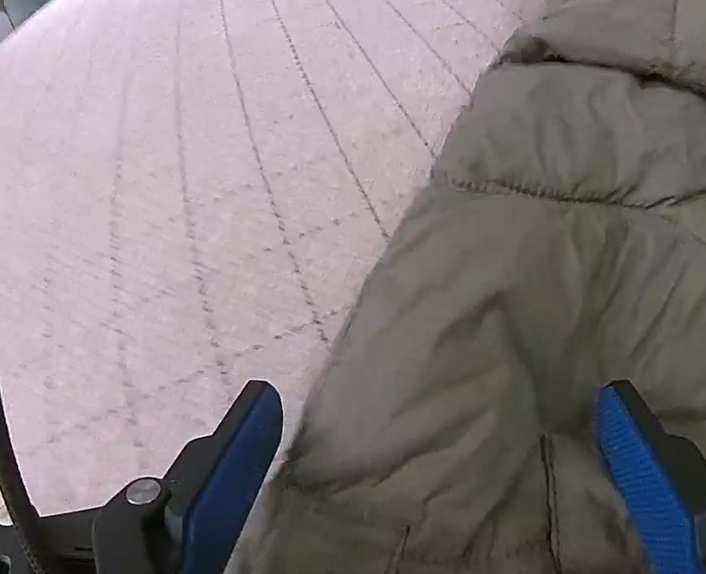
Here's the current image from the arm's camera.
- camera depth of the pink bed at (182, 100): 25.3 cm
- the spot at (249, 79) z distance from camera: 25.5 cm
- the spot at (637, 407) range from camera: 9.0 cm
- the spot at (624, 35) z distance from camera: 17.1 cm
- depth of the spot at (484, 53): 24.5 cm
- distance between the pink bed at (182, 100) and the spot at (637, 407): 25.9 cm
